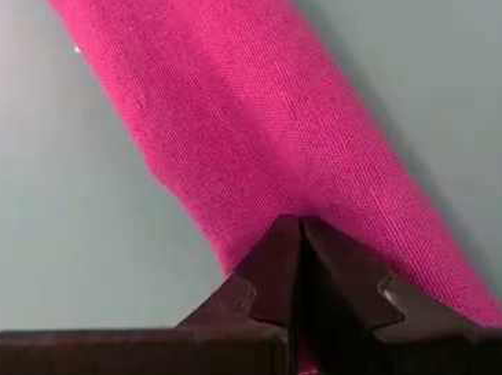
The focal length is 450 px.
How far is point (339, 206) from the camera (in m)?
0.106
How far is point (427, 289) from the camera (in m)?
0.099
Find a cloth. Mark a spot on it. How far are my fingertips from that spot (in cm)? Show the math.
Where the fingertips would meet: pixel (299, 238), depth: about 11.0 cm
Cloth: pixel (264, 146), depth: about 11.4 cm
Forward = object depth - fingertip depth = 11.4 - 11.0 = 0.4 cm
Right of the fingertips: about -0.8 cm
Down from the fingertips: about -2.3 cm
Straight-line distance = sqrt(forward^2 + right^2 + down^2) = sqrt(0.4^2 + (-0.8)^2 + (-2.3)^2) = 2.5 cm
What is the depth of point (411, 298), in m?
0.066
